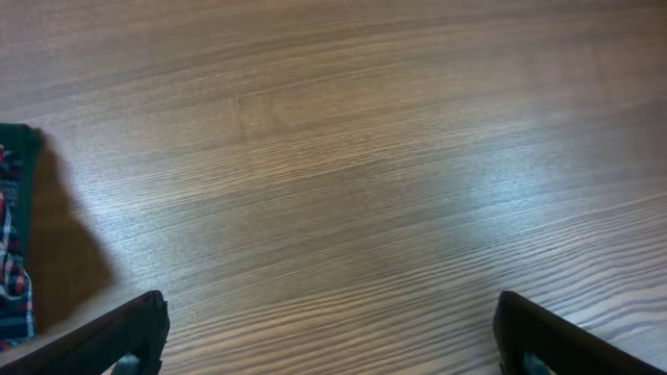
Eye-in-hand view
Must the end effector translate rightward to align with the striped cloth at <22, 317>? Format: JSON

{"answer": false}

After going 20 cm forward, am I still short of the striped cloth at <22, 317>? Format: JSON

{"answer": false}

